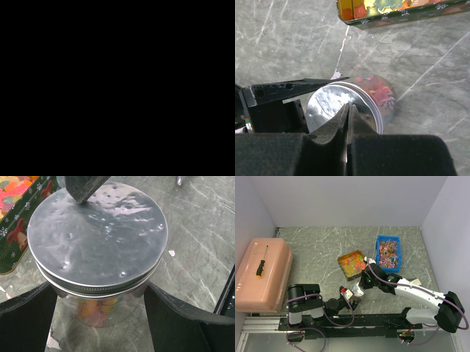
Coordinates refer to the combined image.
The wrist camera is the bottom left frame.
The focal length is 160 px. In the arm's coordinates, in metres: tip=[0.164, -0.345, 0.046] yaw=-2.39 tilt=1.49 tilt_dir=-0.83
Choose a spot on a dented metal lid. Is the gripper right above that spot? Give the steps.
Dented metal lid: pixel (99, 238)
Spot straight below the gripper: (101, 283)
Error right in the image ≈ -0.002 m
Error up in the image ≈ -0.008 m (measured in the arm's xy plane; from this camera angle, the point appears above the landing spot)
Image right, in the arm's axes = (cos(yaw), sin(yaw)) = (cos(-2.39), sin(-2.39)) = (-0.731, -0.683)
Image up, in the arm's axes = (-sin(yaw), cos(yaw)) = (0.683, -0.731)
Move = error right × image right + error up × image up = -0.002 × (-0.731, -0.683) + (-0.008) × (0.683, -0.731) = (-0.004, 0.007) m
Target = tip + move = (0.164, -0.345) + (-0.004, 0.007) = (0.160, -0.338) m
Length of the move = √((-0.004)² + 0.007²) = 0.008 m
Lined up (within 0.02 m)? 0.008 < 0.02, so yes
